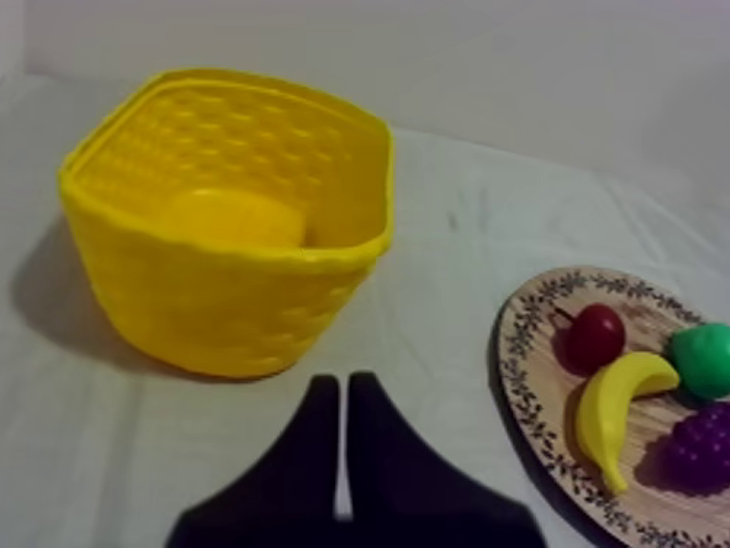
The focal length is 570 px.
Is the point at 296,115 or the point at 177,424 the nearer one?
the point at 177,424

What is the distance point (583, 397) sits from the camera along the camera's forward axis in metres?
0.37

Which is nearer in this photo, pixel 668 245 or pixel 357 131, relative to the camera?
pixel 357 131

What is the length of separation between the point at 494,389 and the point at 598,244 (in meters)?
0.29

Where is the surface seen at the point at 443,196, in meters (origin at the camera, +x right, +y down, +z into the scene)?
(0.083, -0.082, 0.585)

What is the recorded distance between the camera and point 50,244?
388mm

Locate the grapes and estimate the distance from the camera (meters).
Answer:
(719,440), 0.333 meters

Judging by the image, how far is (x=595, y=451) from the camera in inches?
13.27

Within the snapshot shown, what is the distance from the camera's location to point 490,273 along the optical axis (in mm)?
502

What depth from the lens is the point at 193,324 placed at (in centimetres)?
29.7

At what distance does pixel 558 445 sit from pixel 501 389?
0.200 ft

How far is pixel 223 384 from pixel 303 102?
237 mm

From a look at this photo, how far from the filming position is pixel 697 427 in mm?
343

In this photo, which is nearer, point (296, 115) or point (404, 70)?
point (296, 115)

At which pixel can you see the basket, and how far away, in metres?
(228, 248), 0.260 metres

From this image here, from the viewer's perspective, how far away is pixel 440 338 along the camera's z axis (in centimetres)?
42.0

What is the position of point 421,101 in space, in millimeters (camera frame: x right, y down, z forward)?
(72, -213, 674)

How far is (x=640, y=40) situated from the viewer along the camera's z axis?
2.063 feet

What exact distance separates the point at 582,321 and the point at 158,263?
0.31 meters
